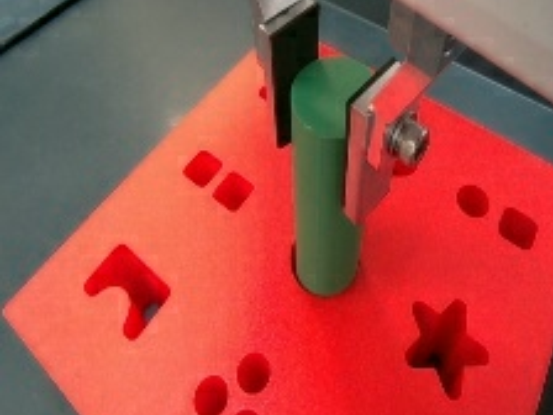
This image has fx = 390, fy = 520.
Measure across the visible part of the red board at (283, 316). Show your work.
Real span ≈ 24.6 cm
Opposite edges: (57, 254), (542, 388)
Span in the image = √((542 − 57)² + (388 − 254)²) = 503 px
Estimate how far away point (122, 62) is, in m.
0.37
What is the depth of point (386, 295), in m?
0.19
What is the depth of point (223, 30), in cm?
38.6
